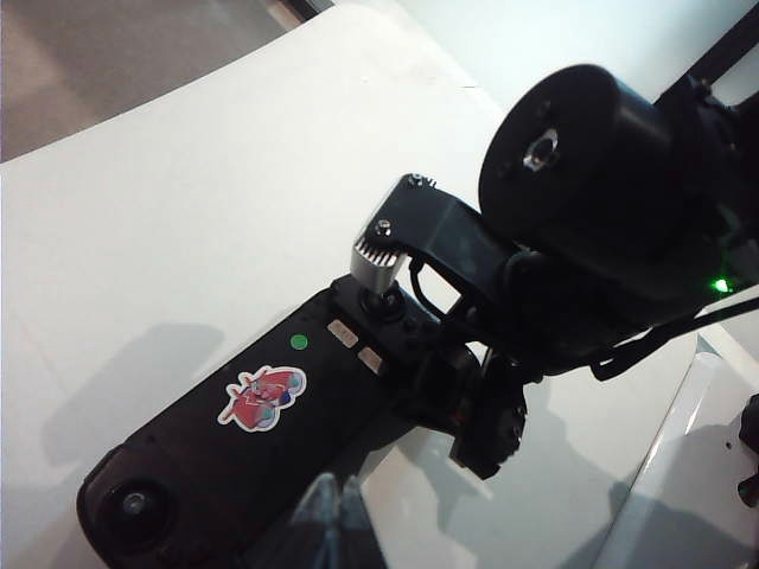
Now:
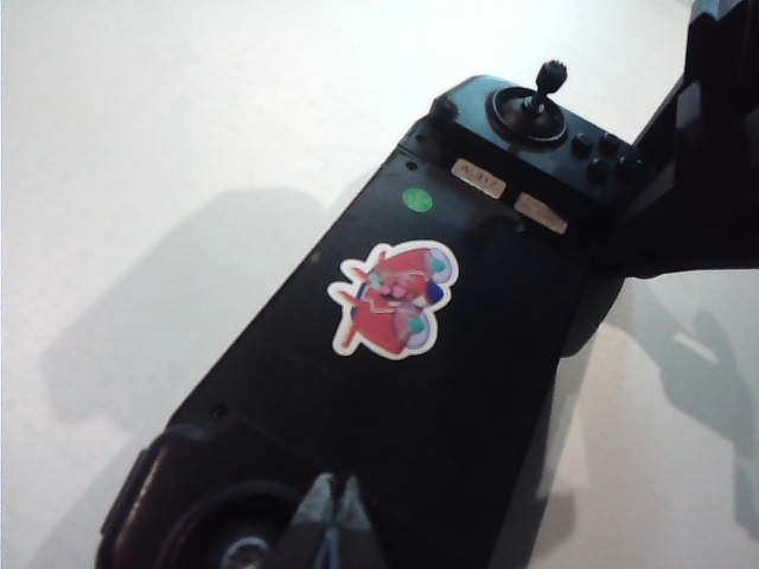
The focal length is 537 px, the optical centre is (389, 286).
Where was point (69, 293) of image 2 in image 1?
[99, 354]
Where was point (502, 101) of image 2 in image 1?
[365, 294]
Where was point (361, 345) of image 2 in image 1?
[232, 420]
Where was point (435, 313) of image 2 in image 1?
[281, 410]
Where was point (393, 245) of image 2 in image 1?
[273, 367]
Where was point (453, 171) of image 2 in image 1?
[329, 326]
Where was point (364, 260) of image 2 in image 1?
[253, 373]
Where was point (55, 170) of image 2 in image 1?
[109, 281]
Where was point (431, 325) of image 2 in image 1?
[275, 416]
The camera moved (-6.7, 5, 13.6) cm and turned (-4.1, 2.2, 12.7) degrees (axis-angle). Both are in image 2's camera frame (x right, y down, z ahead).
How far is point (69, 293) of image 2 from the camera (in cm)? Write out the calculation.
Same point in image 1: (99, 354)
Lens distortion: small
With the camera's turn undone = (99, 354) rotated by (4.1, -2.2, -12.7) degrees = (94, 381)
Disparity in y = 381 - 293 = 88 px
Pixels from centre = 381 - 286 = 95 px
Depth = (focal length * move down - pixels from centre * move ahead) / disparity = (537 * 5 - 95 * 13.6) / 88 = (2685 - 1292) / 88 = 1393 / 88 = 15.8 cm
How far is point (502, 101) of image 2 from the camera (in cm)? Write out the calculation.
Same point in image 1: (365, 294)
Lens distortion: small
With the camera's turn undone = (365, 294) rotated by (4.1, -2.2, -12.7) degrees = (343, 263)
Disparity in y = 263 - 101 = 162 px
Pixels from centre = 263 - 286 = -23 px
Depth = (focal length * move down - pixels from centre * move ahead) / disparity = (537 * 5 - (-23) * 13.6) / 162 = (2685 - (-312.8)) / 162 = 2997.8 / 162 = 18.5 cm
